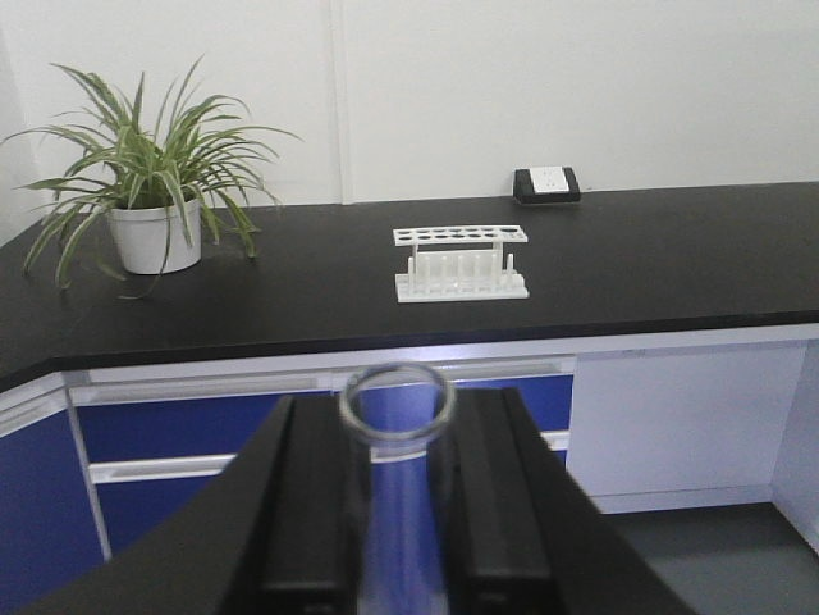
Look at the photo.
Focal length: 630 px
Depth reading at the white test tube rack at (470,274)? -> 107.7 cm
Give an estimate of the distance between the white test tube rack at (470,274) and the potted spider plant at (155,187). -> 56.7 cm
